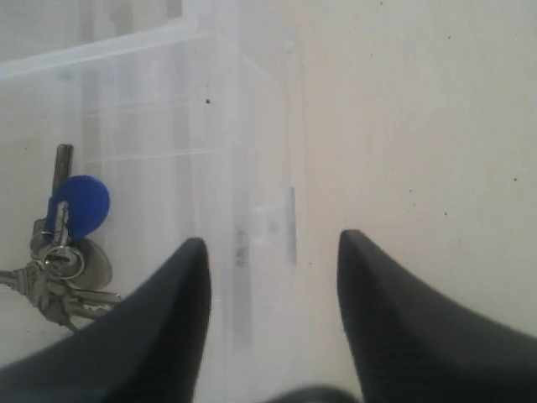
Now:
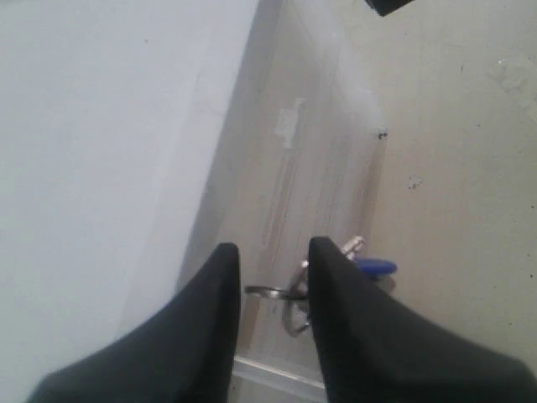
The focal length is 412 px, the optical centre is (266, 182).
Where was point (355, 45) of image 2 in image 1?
out of view
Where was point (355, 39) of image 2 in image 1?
out of view
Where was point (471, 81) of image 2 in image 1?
out of view
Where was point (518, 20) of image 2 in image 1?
out of view
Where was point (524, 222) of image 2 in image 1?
out of view
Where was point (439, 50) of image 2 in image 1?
out of view
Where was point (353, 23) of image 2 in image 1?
out of view
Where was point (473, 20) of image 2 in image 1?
out of view
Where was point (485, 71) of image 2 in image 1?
out of view
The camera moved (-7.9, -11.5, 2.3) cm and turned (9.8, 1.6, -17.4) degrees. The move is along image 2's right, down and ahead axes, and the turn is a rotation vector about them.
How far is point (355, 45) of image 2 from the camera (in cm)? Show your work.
Same point in image 1: out of view, so can't triangulate
Estimated depth: about 42.6 cm
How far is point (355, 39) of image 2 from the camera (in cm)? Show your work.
Same point in image 1: out of view, so can't triangulate
Estimated depth: about 42.9 cm
